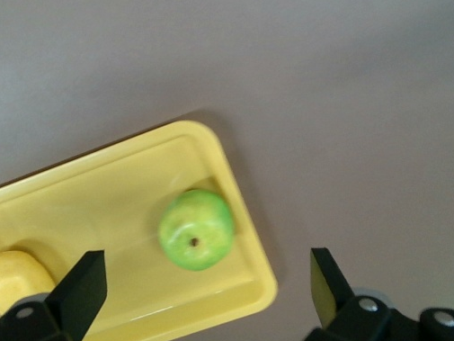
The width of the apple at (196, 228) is 7.9 cm.
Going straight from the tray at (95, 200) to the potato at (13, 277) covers 11.9 cm.
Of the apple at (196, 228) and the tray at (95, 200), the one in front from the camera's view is the apple.
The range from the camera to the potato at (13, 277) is 38.2 cm.
